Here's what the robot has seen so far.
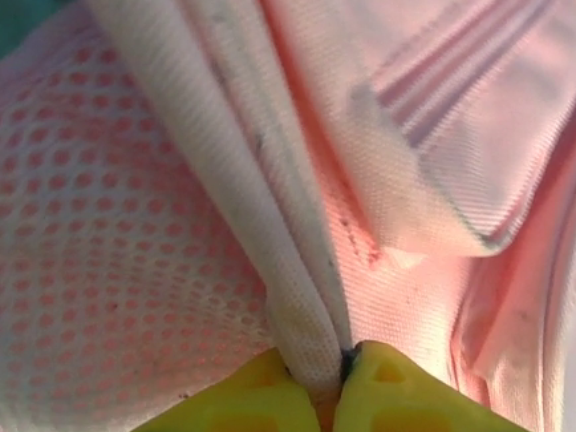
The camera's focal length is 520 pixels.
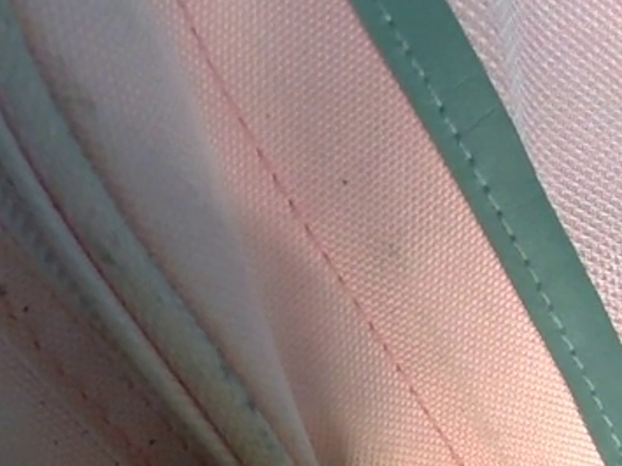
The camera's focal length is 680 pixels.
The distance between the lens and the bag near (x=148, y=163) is 0.074 metres.
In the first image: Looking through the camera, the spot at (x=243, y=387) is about 0.078 metres away.
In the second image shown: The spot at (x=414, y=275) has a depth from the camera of 0.093 metres.
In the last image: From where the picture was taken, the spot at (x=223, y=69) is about 0.080 metres away.
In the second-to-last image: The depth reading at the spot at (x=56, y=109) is 0.091 metres.
